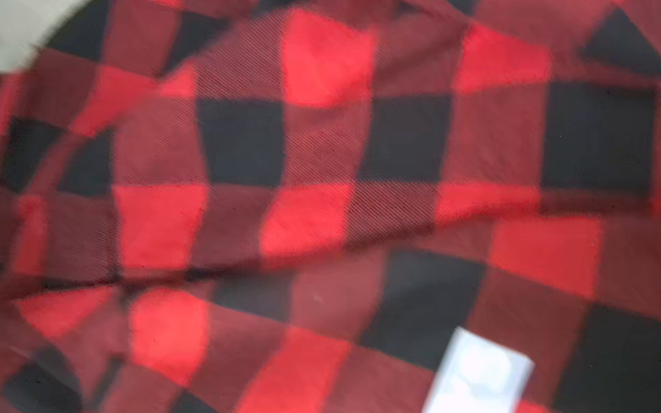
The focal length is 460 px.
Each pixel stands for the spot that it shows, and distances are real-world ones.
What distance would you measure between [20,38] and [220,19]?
0.16 metres

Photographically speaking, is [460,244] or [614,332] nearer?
[614,332]

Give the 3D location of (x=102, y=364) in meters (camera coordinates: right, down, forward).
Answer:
(-0.094, 0.065, 0.228)

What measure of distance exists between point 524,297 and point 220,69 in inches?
6.78

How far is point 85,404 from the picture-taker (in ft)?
0.77

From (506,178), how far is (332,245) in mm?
74

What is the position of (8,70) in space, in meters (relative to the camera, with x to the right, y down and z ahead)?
(-0.191, -0.078, 0.351)

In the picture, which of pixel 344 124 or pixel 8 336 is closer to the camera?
pixel 344 124

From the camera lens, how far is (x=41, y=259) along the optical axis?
0.898 feet

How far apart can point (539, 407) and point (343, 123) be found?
135 mm

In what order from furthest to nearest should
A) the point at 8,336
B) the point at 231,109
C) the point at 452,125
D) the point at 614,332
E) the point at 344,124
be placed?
the point at 8,336 → the point at 231,109 → the point at 344,124 → the point at 452,125 → the point at 614,332

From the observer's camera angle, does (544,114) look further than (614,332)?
Yes

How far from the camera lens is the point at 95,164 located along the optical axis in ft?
0.87

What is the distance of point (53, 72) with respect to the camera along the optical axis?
314 millimetres

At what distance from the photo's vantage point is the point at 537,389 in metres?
0.14

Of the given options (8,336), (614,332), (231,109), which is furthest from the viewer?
(8,336)

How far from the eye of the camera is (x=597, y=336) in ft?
0.44

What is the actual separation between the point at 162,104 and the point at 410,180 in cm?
13.3

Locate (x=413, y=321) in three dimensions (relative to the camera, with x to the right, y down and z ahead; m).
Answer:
(0.030, 0.038, 0.160)

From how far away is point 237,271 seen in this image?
0.707 ft

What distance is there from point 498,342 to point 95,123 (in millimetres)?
242

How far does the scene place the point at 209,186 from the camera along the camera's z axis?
0.24 metres

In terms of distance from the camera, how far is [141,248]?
0.24 meters
